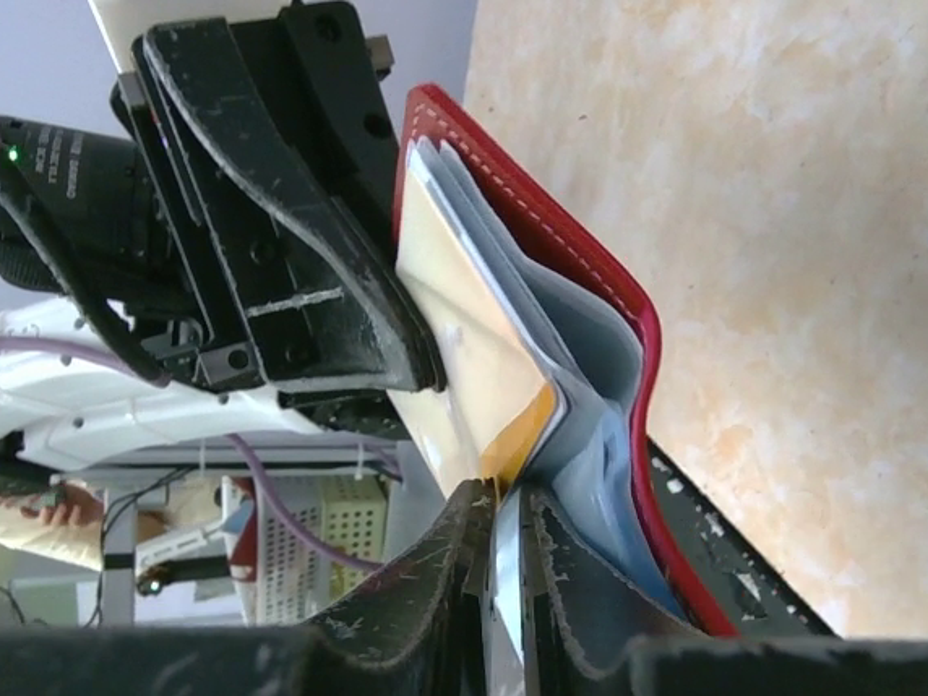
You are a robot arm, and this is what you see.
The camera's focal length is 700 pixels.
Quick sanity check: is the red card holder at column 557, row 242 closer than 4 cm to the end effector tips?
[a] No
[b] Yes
a
